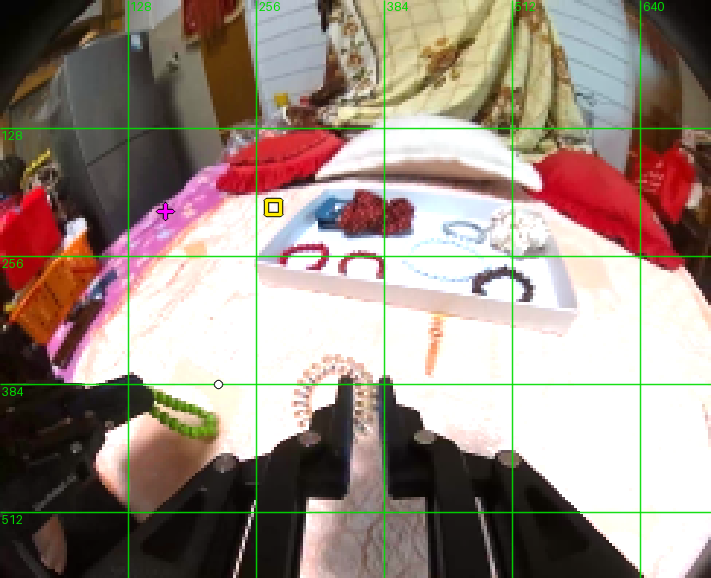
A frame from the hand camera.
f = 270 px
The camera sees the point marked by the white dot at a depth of 21.5 cm.
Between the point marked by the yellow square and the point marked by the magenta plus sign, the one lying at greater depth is the point marked by the magenta plus sign.
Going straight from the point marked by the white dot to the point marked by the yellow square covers 35.1 cm.
